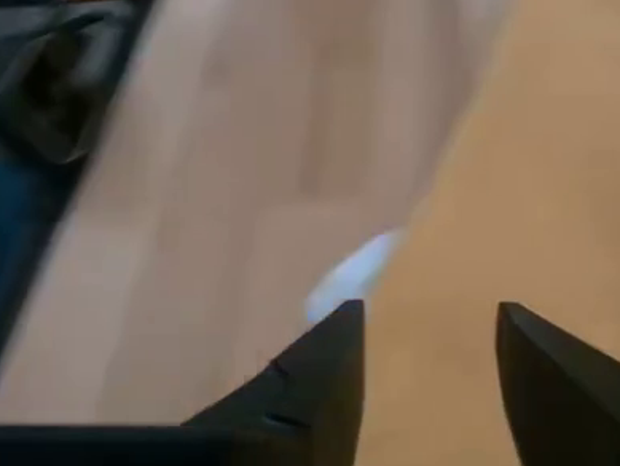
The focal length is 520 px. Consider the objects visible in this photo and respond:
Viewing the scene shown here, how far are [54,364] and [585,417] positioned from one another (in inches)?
7.84

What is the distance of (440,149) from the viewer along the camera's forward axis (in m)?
0.22

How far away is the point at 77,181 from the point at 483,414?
20.9cm

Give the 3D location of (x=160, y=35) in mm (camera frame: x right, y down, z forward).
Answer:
(-84, -112, 310)

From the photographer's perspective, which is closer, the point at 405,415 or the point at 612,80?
the point at 405,415

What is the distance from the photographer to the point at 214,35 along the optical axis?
0.976 ft

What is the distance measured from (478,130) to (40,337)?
198mm

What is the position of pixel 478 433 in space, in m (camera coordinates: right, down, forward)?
(0.054, 0.063, 0.158)

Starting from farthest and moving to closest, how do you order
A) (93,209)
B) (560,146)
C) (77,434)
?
(93,209), (560,146), (77,434)

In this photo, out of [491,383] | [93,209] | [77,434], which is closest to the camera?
[77,434]

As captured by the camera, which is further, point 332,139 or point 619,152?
point 332,139

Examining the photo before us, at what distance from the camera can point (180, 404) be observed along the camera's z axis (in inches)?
7.47

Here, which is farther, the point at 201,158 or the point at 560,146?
the point at 201,158

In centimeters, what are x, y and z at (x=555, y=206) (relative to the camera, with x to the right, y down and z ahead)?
(9.6, -1.0, 19.1)

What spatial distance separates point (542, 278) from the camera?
0.582 feet

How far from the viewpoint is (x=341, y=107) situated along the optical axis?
0.807 ft

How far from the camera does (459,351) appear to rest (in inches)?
6.79

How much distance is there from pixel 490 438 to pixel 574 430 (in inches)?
3.87

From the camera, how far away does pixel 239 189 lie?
0.23 metres

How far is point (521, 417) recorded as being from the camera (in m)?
0.09

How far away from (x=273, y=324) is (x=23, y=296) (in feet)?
0.36

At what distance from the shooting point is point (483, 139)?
8.51 inches

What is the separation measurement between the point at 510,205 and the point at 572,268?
0.115 feet
